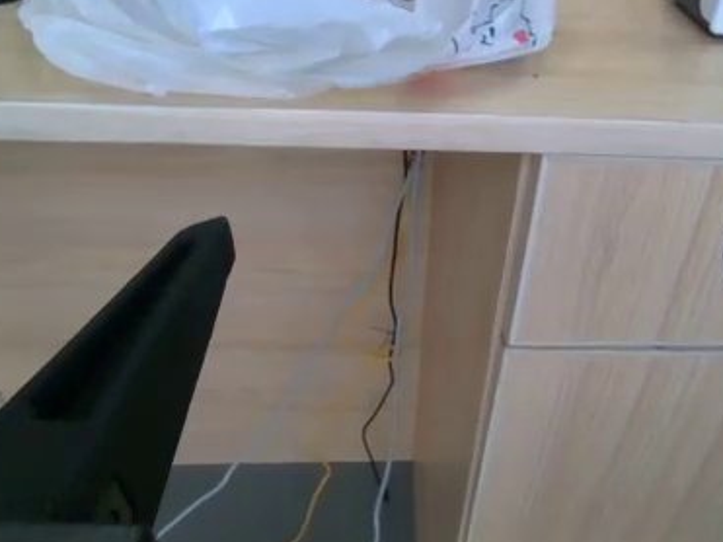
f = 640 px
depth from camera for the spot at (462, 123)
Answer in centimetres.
Around 29.1 cm
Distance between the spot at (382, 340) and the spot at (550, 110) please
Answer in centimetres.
Around 69.5 cm
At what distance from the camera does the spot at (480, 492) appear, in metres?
Around 0.499 m
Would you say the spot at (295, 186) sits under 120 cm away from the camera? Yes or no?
Yes
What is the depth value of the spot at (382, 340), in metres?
Around 0.967 m
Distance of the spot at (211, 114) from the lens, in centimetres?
Around 28.7 cm
